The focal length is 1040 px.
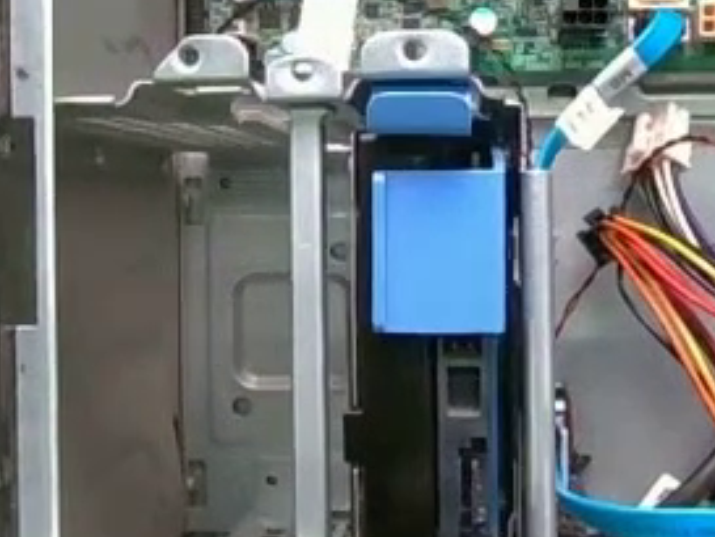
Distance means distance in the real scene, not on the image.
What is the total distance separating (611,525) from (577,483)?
3.90 inches

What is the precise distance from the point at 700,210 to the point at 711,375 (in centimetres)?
7.5

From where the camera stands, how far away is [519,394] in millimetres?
175

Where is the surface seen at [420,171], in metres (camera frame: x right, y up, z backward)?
(0.010, 0.015, -0.164)

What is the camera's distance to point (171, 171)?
31.2 cm

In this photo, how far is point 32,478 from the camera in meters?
0.164

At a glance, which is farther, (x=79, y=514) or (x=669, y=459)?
(x=669, y=459)

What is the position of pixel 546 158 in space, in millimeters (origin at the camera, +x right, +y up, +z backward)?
(46, 27, -250)

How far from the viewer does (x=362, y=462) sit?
172mm

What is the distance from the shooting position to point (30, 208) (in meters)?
0.162

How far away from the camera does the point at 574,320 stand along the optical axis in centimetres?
31.1

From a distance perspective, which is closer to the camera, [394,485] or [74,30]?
[394,485]

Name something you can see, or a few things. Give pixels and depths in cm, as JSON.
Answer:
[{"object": "disk", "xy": [436, 357], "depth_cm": 17.0}]

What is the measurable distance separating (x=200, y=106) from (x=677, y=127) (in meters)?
0.159

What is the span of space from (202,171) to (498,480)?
0.585ft

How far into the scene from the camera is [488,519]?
173mm

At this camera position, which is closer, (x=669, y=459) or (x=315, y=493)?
(x=315, y=493)

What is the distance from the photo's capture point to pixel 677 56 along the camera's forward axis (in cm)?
29.2
